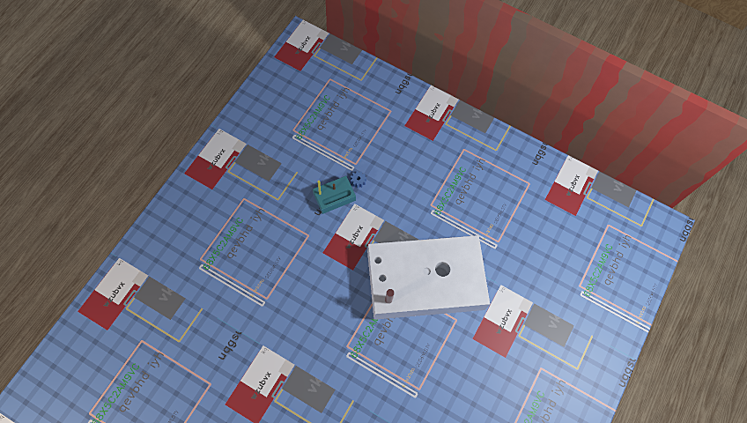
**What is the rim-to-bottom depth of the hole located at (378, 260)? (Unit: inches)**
0.7 inches.

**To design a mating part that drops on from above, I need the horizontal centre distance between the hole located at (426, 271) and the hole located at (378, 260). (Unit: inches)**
3.5 inches.

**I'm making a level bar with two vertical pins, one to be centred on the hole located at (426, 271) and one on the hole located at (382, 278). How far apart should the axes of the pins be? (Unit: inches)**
3.1 inches.

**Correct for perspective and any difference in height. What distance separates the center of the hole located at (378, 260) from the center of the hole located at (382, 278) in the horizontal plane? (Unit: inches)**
1.3 inches.

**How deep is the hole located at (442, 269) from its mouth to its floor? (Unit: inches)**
1.4 inches.

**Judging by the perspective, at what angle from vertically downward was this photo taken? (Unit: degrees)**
22 deg.

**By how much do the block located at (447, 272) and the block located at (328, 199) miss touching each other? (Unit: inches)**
4.0 inches.

